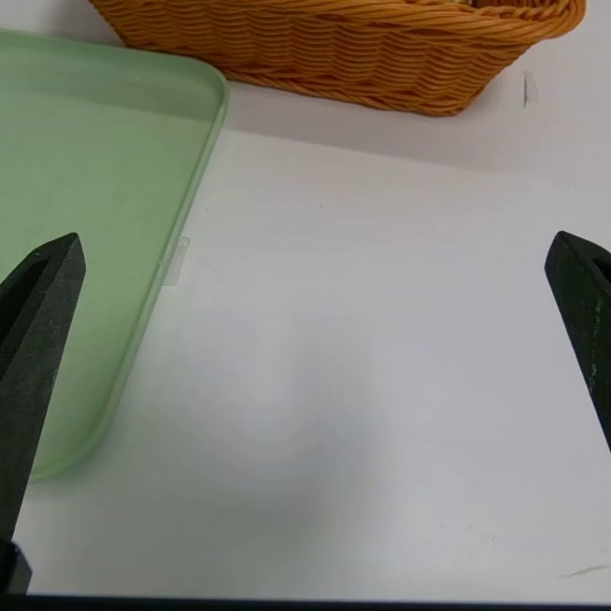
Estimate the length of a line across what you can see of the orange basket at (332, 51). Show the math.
True size ≈ 25.8 cm
Edge pixels: (111, 27), (575, 27)
Size in pixels = 575 - 111 = 464 px
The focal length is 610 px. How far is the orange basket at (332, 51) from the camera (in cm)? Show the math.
Distance = focal length · true size / size in pixels = 610 · 25.8 / 464 = 33.9 cm
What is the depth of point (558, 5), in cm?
29.4
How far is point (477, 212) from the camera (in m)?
0.337
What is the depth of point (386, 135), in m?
0.371
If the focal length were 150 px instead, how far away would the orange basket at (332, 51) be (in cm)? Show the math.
Distance = focal length · true size / size in pixels = 150 · 25.8 / 464 = 8.3 cm
